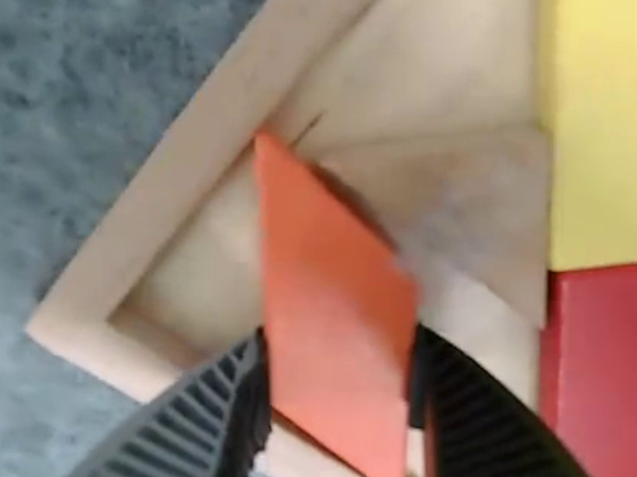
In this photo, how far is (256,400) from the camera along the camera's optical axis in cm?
10.7

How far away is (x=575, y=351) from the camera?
11.6cm

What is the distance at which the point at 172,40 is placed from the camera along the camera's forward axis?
0.311ft

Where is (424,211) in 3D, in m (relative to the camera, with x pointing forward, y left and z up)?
(0.105, -0.016, 0.004)

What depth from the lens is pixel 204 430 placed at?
3.85 inches

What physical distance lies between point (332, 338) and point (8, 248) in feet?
0.17

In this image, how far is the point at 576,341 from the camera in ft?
0.38

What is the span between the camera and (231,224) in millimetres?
108

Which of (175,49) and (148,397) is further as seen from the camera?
(148,397)

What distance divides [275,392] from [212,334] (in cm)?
1.5

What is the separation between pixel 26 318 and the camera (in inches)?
4.44

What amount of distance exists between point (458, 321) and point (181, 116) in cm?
5.8

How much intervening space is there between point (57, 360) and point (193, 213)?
0.04 meters

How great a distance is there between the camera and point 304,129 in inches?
3.95

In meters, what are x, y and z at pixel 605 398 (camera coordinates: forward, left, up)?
(0.122, -0.051, -0.029)

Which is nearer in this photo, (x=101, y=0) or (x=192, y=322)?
(x=101, y=0)

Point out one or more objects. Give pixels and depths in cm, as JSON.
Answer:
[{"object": "orange wooden parallelogram", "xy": [324, 287], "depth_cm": 10.7}, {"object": "square wooden tray", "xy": [192, 120], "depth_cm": 9.6}]
